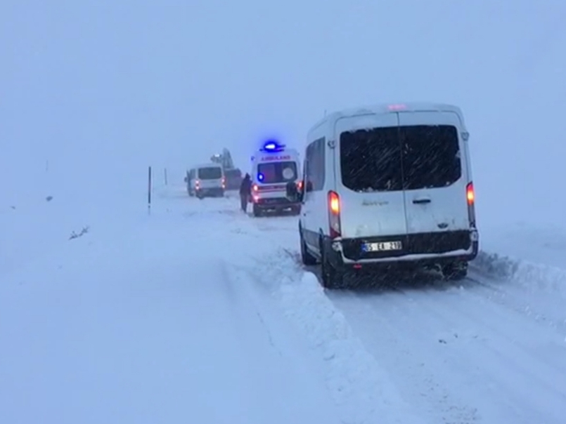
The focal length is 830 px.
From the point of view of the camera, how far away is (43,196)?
39.0 metres

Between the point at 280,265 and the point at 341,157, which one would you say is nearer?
the point at 341,157

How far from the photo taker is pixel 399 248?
37.8 feet

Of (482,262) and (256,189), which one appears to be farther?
(256,189)

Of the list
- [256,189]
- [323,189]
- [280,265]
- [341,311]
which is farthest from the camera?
[256,189]

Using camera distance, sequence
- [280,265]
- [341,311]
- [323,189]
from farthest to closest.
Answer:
[280,265]
[323,189]
[341,311]

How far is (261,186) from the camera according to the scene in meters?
31.3

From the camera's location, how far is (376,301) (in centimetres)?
1100

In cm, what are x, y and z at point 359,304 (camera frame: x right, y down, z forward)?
(100, 121, 1080)

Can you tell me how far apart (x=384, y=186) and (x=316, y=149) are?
84.9 inches

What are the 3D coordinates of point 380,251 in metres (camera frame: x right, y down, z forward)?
(1.37, 0.56, 11.57)

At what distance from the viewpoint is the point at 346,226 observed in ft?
38.2

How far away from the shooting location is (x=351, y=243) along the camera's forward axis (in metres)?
11.6

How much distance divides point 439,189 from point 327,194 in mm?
1616

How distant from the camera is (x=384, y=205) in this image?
1163cm

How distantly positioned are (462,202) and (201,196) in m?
41.4

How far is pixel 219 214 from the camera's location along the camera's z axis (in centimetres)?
3236

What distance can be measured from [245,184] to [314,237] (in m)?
20.7

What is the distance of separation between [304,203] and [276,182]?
1687cm

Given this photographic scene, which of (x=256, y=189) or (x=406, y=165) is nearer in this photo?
(x=406, y=165)

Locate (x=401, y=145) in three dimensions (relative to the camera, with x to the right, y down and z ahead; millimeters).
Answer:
(1694, -947, 11721)

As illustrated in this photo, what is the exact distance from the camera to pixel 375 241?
11.6m

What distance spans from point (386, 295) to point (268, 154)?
68.2 feet
